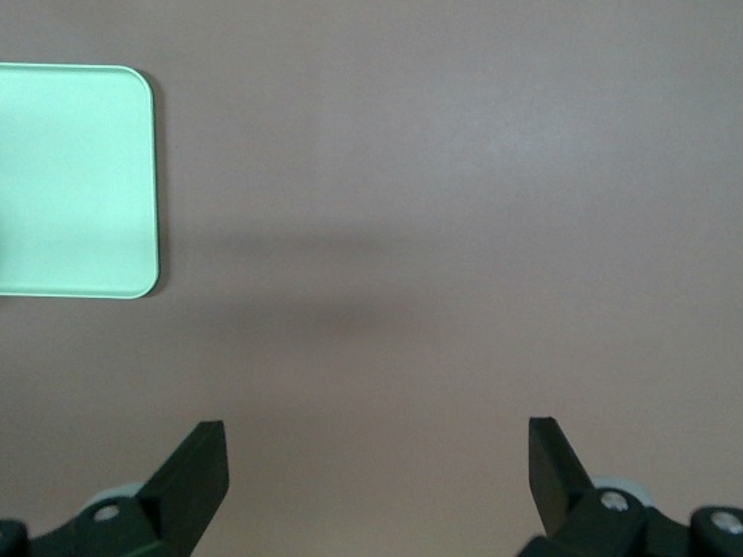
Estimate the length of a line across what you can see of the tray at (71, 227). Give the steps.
Physical size ≈ 26.7 cm
Edge pixels: (71, 65), (71, 295)
Size in the image = 295 - 65 = 230 px
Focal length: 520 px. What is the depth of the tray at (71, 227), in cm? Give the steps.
Depth = focal length × physical size / size in the image = 520 × 26.7 / 230 = 60.4 cm
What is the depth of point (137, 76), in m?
0.574
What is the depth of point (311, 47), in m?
0.572
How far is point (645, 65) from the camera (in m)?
0.569
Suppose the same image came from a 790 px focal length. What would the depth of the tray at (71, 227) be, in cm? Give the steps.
Depth = focal length × physical size / size in the image = 790 × 26.7 / 230 = 91.7 cm
